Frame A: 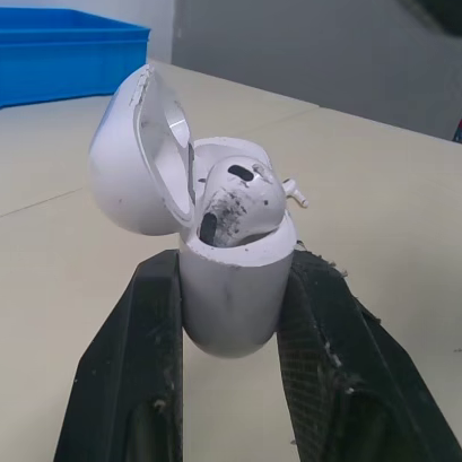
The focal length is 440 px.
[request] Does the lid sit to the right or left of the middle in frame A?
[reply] left
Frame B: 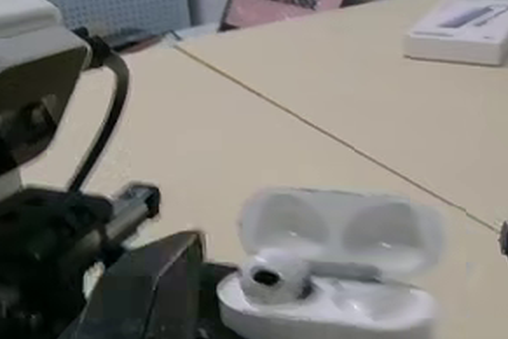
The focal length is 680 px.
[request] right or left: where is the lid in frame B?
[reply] right
